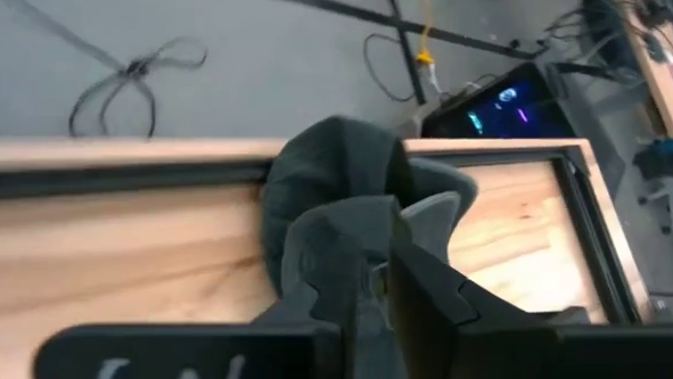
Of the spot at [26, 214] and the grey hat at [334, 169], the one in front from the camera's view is the spot at [26, 214].
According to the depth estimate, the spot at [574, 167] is 0.626 m from the camera.
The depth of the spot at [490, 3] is 2.573 m.
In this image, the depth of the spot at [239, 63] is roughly 1.340 m.
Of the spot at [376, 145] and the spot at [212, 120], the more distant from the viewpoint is the spot at [212, 120].
